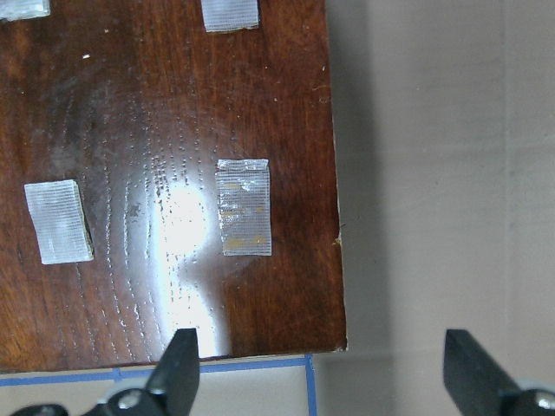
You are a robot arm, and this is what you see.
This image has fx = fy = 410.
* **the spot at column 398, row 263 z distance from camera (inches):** 17.5
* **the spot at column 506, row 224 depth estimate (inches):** 17.1
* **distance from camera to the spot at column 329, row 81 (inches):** 9.0
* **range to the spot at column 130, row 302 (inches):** 9.9
